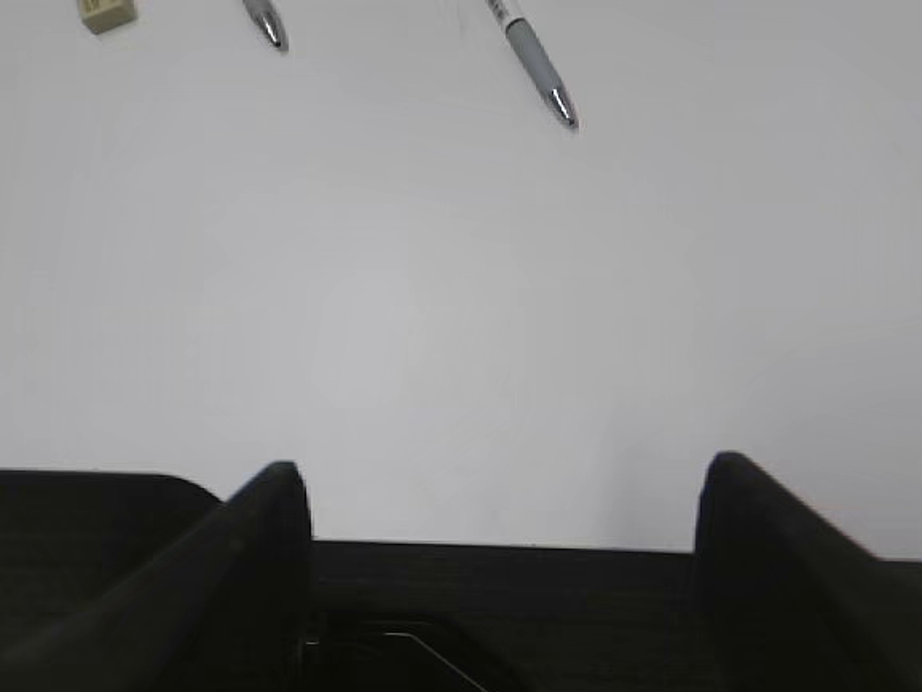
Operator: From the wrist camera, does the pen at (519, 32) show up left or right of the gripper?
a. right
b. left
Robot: a
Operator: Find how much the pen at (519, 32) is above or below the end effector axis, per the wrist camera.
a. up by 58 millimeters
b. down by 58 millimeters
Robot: a
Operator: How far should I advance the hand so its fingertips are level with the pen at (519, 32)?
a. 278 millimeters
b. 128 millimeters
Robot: a
